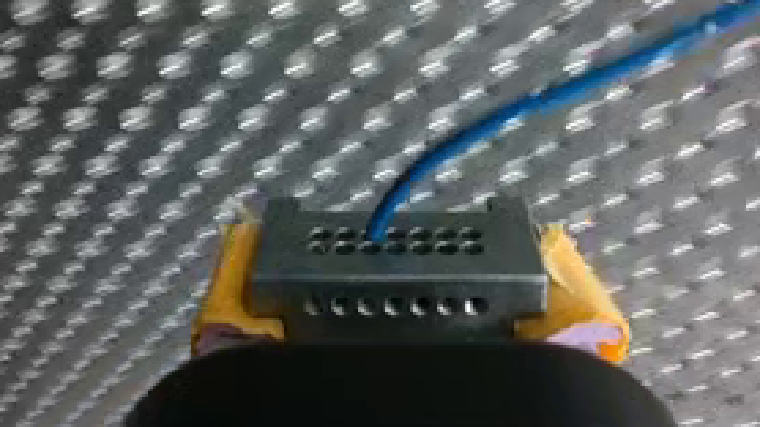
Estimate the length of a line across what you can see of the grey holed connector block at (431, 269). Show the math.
Real size: about 4.1 cm
Edges: (250, 269), (545, 269)
Size in the image = 545 - 250 = 295 px
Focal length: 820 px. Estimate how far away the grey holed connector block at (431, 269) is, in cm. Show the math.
Distance = focal length * real size / size in the image = 820 * 4.1 / 295 = 11.4 cm
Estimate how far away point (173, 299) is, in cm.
32.0
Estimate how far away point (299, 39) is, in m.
0.236
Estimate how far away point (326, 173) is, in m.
0.266
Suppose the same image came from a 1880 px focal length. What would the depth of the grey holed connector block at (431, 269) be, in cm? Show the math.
Distance = focal length * real size / size in the image = 1880 * 4.1 / 295 = 26.1 cm
